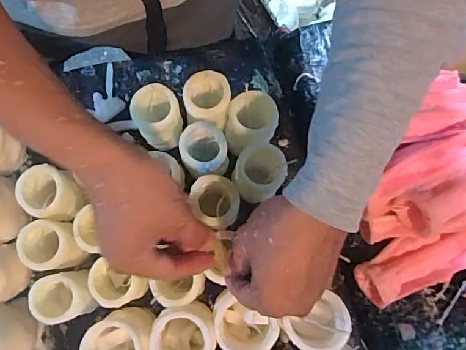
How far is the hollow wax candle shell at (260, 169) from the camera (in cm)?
45.2
